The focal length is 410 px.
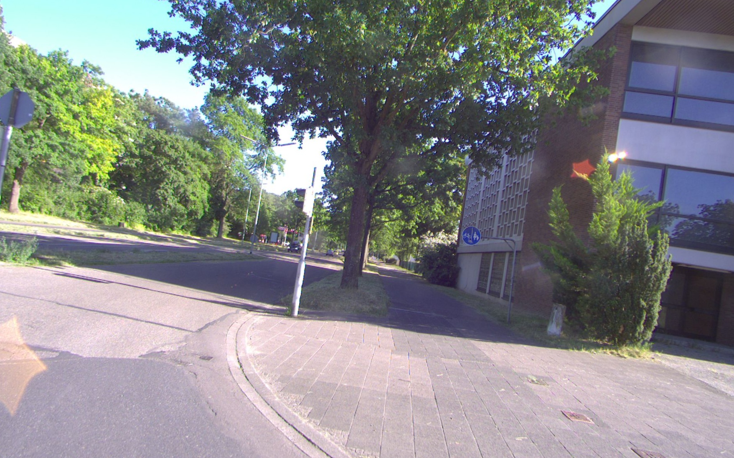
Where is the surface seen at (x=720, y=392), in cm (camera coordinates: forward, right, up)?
(738, 638, -285)

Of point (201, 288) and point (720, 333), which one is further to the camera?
point (720, 333)

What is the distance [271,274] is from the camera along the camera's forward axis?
68.6 feet

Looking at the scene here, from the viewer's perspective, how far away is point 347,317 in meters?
10.3

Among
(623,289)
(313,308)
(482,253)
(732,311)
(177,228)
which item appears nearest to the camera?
(623,289)

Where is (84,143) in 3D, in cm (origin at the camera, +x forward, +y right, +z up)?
(3458, -2366, 688)

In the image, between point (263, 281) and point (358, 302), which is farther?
point (263, 281)

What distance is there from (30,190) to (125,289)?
38.3 m

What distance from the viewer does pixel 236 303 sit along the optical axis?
33.9ft

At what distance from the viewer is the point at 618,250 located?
34.2ft

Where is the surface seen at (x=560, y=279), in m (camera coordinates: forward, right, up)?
(10.80, 5.08, -1.28)

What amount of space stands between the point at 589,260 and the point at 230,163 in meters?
60.0

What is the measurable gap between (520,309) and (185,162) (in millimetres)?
46405

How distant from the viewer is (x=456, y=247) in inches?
1324

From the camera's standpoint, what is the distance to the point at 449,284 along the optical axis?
3146 cm

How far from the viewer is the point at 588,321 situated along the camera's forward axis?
1023 centimetres

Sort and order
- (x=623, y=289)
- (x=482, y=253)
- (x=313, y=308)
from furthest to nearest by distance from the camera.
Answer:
(x=482, y=253) > (x=313, y=308) > (x=623, y=289)

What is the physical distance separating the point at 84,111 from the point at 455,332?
3230cm

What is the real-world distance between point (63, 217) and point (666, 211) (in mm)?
47776

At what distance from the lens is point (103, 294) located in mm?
8366

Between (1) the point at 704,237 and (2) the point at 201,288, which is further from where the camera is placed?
(1) the point at 704,237

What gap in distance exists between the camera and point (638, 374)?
314 inches

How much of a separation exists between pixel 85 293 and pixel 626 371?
10843 mm
